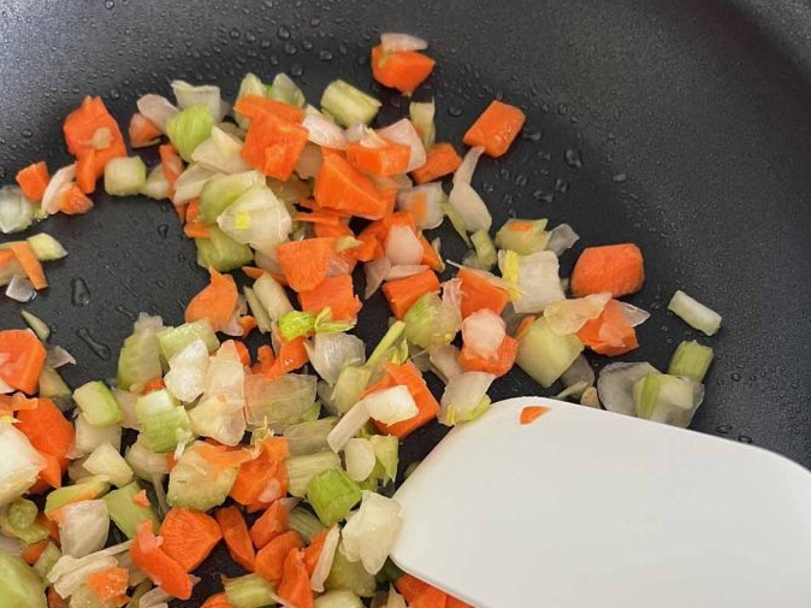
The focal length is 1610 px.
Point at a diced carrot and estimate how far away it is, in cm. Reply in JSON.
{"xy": [94, 134], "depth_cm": 44.8}
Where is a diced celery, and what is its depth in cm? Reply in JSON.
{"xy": [10, 589], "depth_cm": 38.8}
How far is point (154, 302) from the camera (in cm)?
43.7
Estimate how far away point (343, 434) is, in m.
0.41
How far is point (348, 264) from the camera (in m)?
0.43
